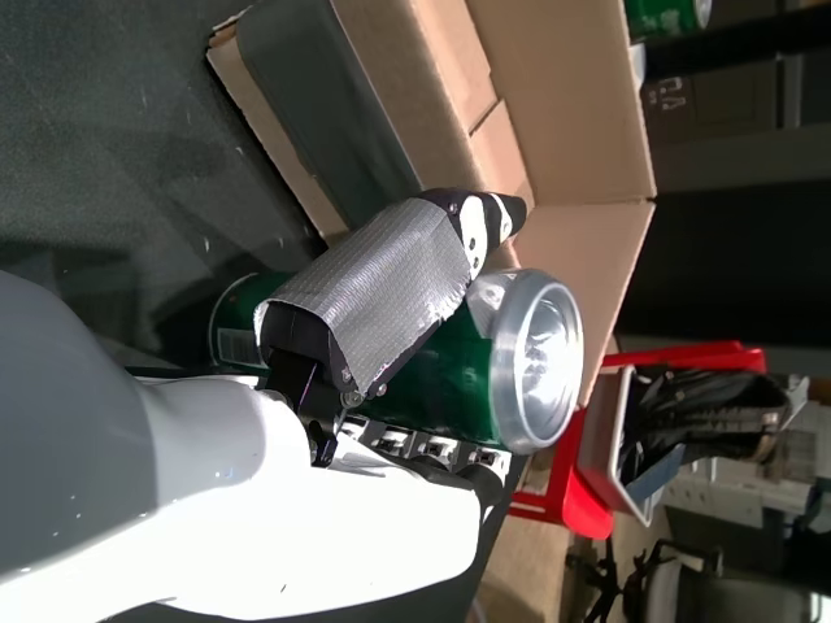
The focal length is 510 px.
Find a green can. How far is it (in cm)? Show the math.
Position in the image: (653, 18)
Opposite edges: (627, 20), (708, 20)
Apparent size = 708 - 627 = 81 px
Physical size ~ 4.6 cm
Depth = focal length * physical size / apparent size = 510 * 4.6 / 81 = 29.0 cm
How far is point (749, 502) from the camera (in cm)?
328.8
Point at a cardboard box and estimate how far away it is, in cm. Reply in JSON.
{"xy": [507, 96], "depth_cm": 36.4}
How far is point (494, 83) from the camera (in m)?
0.36
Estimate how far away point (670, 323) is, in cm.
279.5
